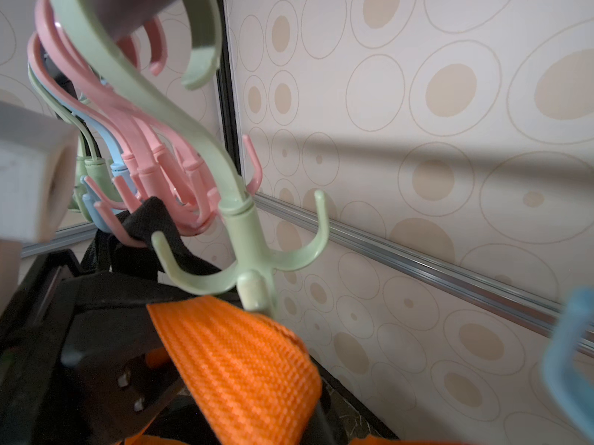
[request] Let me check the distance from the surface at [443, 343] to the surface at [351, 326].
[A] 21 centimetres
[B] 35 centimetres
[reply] [A]
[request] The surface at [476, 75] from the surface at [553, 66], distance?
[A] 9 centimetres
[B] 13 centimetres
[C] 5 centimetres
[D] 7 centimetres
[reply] [D]
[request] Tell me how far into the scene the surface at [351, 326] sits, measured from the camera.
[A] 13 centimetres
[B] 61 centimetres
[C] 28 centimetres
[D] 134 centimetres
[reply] [B]
